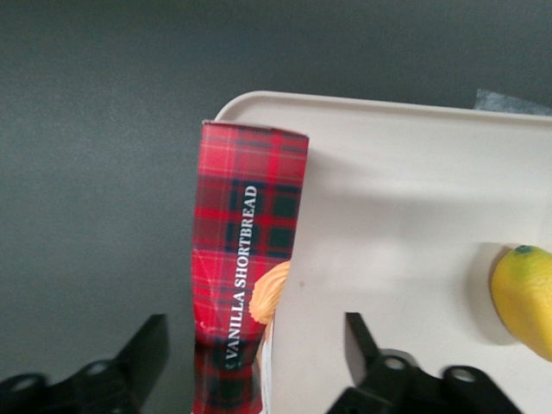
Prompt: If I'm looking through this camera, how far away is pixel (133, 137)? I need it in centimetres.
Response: 22.2

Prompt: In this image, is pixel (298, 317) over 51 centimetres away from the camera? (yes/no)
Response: no

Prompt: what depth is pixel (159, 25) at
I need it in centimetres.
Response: 21.7

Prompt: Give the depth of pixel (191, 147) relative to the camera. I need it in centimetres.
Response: 22.5

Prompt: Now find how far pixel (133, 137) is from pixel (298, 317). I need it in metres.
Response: 0.171

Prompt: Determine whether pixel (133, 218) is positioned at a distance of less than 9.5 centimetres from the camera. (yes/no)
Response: no

